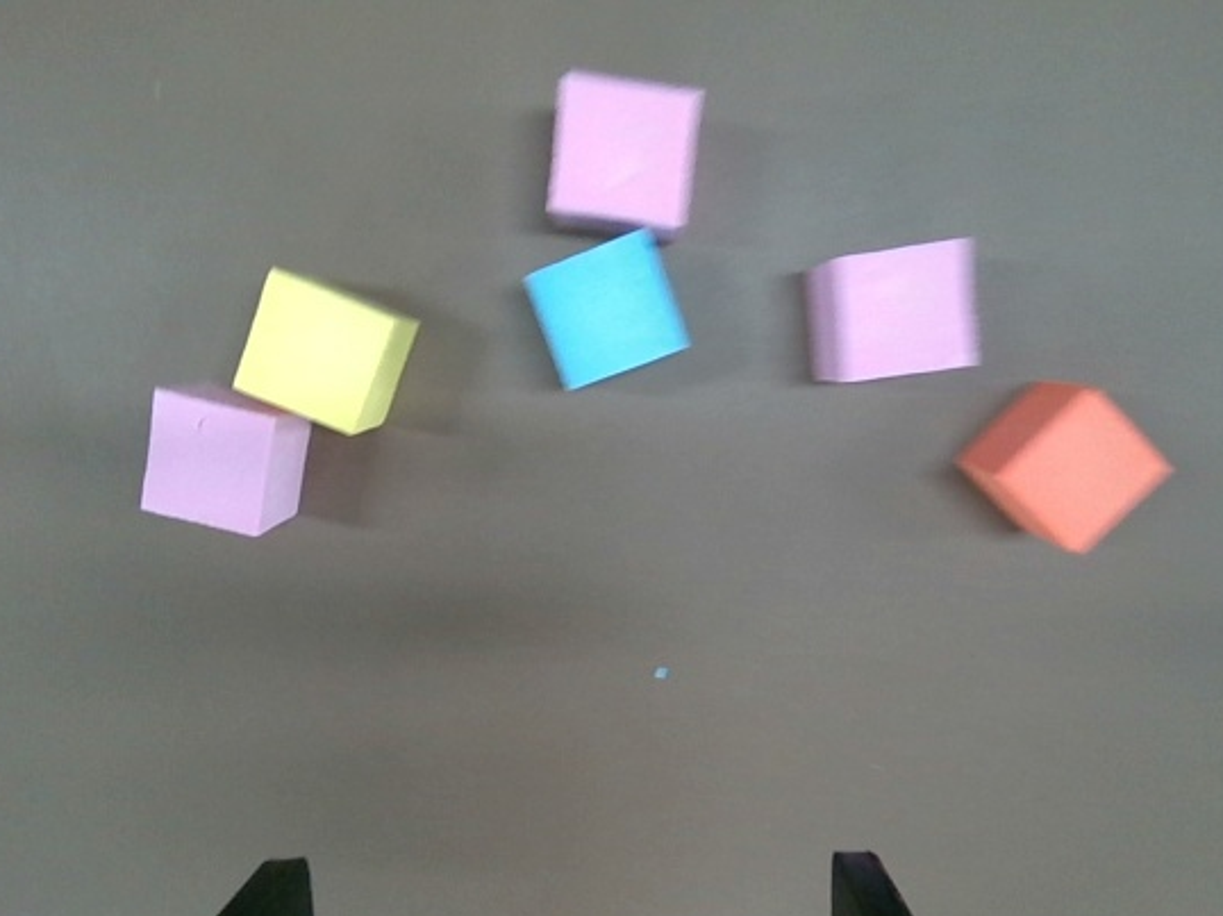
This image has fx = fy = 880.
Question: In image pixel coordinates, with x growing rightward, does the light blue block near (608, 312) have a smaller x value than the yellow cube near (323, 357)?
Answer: No.

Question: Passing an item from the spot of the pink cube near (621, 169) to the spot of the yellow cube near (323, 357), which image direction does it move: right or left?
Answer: Left.

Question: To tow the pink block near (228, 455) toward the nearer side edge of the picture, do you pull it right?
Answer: No.

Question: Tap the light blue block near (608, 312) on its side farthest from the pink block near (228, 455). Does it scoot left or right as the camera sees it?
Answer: Left.

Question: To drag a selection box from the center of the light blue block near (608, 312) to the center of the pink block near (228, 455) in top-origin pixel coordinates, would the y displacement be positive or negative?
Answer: Positive.

